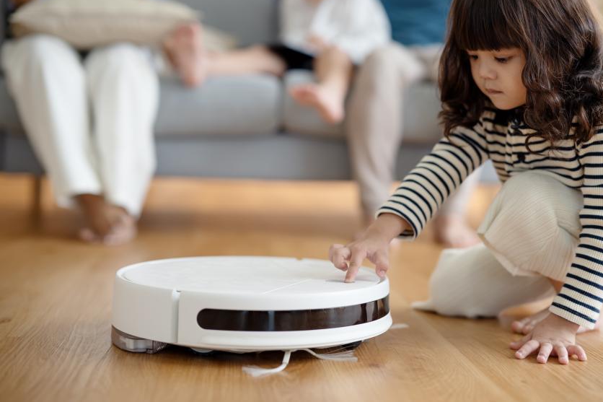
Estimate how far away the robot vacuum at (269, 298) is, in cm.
66.9
